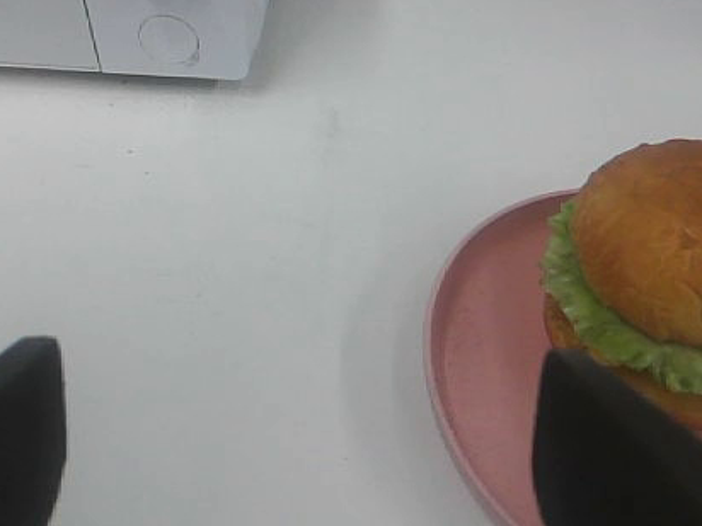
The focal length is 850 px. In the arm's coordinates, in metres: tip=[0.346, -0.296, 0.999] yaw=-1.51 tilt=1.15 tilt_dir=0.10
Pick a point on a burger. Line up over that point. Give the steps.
Burger: pixel (687, 259)
Going straight down, the gripper lands: below the picture
Offset right in the picture ~ 0.136 m
Offset up in the picture ~ 0.141 m
Picture right, in the arm's axes = (cos(yaw), sin(yaw)) = (cos(-1.51), sin(-1.51)) = (0.061, -0.998)
Picture up, in the arm's axes = (-sin(yaw), cos(yaw)) = (0.998, 0.061)
Move = offset right * picture right + offset up * picture up = 0.136 * (0.061, -0.998) + 0.141 * (0.998, 0.061) = (0.149, -0.127) m
New position = tip + move = (0.346, -0.296) + (0.149, -0.127) = (0.495, -0.423) m
Distance to move = sqrt(0.149**2 + (-0.127)**2) = 0.196 m
Already lined up (within 0.02 m)? 0.196 >= 0.02, so no
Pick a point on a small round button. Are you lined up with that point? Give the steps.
Small round button: pixel (167, 38)
Going straight down, the gripper lands: below the picture
Offset right in the picture ~ -0.088 m
Offset up in the picture ~ 0.347 m
Picture right, in the arm's axes = (cos(yaw), sin(yaw)) = (cos(-1.51), sin(-1.51)) = (0.061, -0.998)
Picture up, in the arm's axes = (-sin(yaw), cos(yaw)) = (0.998, 0.061)
Move = offset right * picture right + offset up * picture up = -0.088 * (0.061, -0.998) + 0.347 * (0.998, 0.061) = (0.341, 0.109) m
New position = tip + move = (0.346, -0.296) + (0.341, 0.109) = (0.687, -0.187) m
Distance to move = sqrt(0.341**2 + 0.109**2) = 0.358 m
Lined up (within 0.02 m)? 0.358 >= 0.02, so no
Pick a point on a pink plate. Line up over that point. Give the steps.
Pink plate: pixel (486, 341)
Going straight down, the gripper lands: below the picture
Offset right in the picture ~ 0.074 m
Offset up in the picture ~ 0.168 m
Picture right, in the arm's axes = (cos(yaw), sin(yaw)) = (cos(-1.51), sin(-1.51)) = (0.061, -0.998)
Picture up, in the arm's axes = (-sin(yaw), cos(yaw)) = (0.998, 0.061)
Move = offset right * picture right + offset up * picture up = 0.074 * (0.061, -0.998) + 0.168 * (0.998, 0.061) = (0.172, -0.064) m
New position = tip + move = (0.346, -0.296) + (0.172, -0.064) = (0.518, -0.360) m
Distance to move = sqrt(0.172**2 + (-0.064)**2) = 0.184 m
Already lined up (within 0.02 m)? 0.184 >= 0.02, so no
